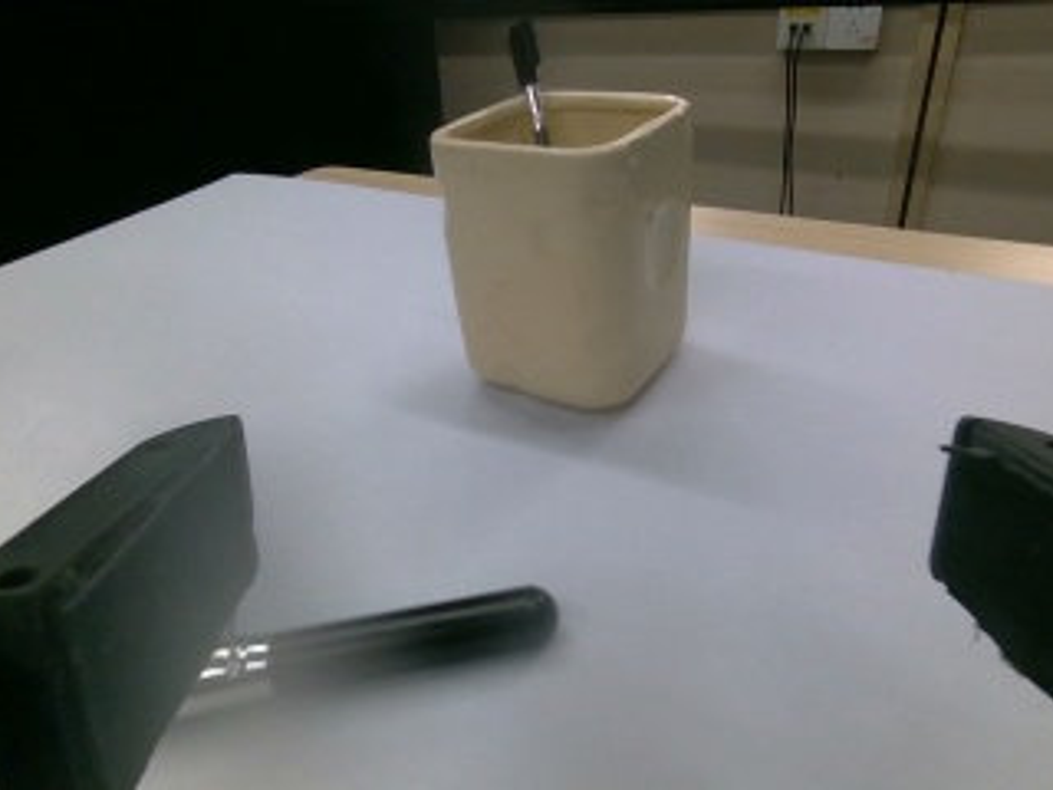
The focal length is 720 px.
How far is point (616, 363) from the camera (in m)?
0.277
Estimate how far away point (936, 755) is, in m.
0.167
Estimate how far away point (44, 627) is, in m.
0.056
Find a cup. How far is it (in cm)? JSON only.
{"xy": [567, 215], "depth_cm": 24.2}
